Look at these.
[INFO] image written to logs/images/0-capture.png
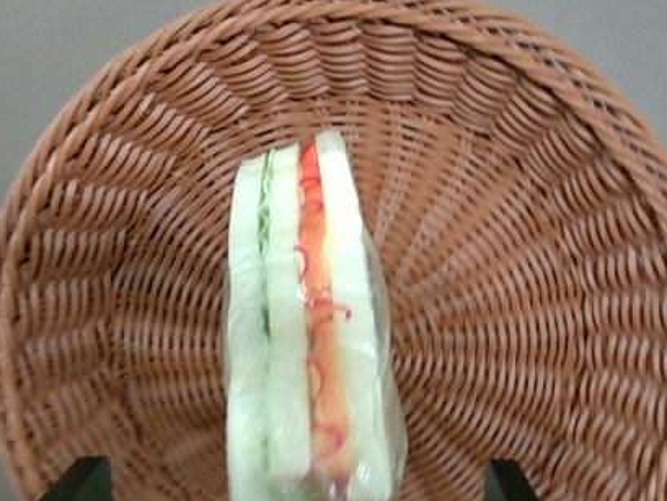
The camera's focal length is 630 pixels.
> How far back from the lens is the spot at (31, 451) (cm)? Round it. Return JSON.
{"estimate_cm": 26}
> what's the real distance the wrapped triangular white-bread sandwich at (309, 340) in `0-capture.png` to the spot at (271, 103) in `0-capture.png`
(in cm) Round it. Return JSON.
{"estimate_cm": 12}
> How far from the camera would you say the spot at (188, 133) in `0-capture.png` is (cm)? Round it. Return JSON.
{"estimate_cm": 28}
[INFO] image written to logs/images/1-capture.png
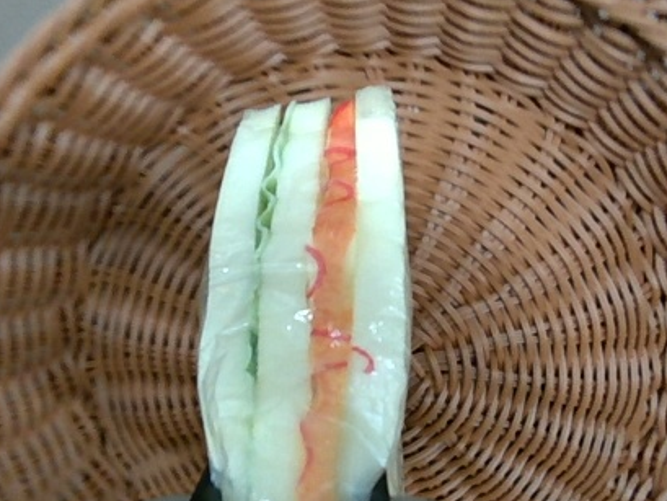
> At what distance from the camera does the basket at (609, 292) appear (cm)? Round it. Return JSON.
{"estimate_cm": 22}
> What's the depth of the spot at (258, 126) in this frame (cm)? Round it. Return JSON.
{"estimate_cm": 18}
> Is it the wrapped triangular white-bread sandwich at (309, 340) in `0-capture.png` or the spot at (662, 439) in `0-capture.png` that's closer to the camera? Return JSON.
{"estimate": "wrapped triangular white-bread sandwich at (309, 340) in `0-capture.png`"}
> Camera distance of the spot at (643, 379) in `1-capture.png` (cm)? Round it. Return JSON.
{"estimate_cm": 23}
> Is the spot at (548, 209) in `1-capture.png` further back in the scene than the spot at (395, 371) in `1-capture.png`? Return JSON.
{"estimate": true}
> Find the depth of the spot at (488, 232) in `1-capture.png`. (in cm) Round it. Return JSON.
{"estimate_cm": 22}
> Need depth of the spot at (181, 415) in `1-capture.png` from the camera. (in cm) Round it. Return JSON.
{"estimate_cm": 24}
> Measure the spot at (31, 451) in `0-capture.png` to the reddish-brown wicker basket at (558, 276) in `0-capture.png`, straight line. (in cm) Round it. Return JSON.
{"estimate_cm": 24}
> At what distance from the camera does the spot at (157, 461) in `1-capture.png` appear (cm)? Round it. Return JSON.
{"estimate_cm": 25}
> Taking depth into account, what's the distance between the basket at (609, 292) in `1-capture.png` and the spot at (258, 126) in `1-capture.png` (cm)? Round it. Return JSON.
{"estimate_cm": 14}
